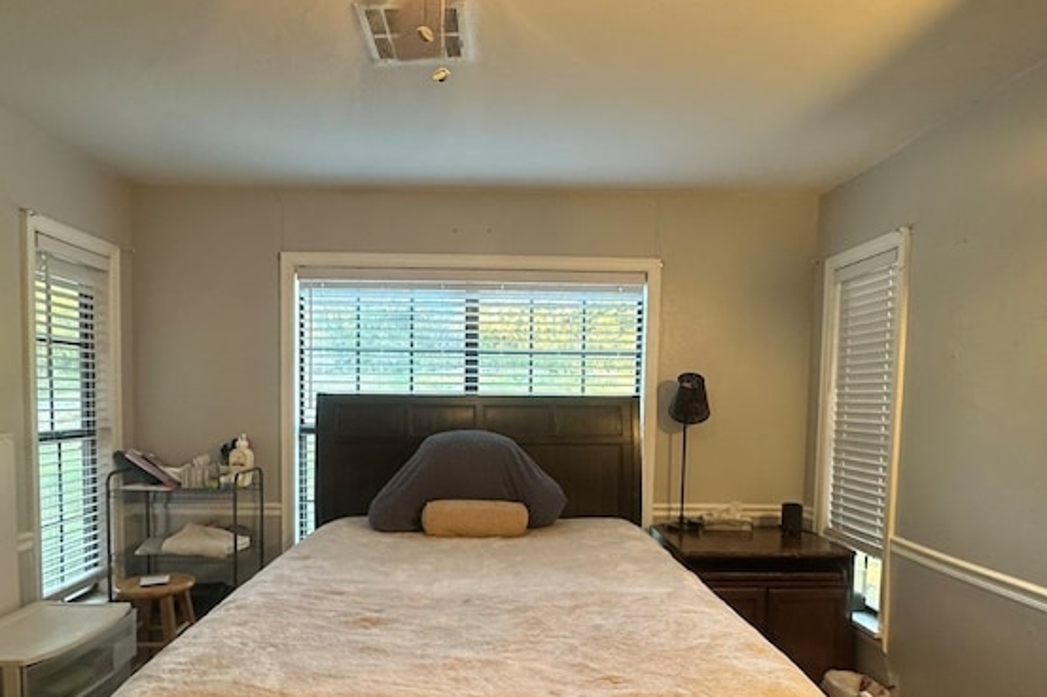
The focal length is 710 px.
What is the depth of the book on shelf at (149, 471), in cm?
359.4
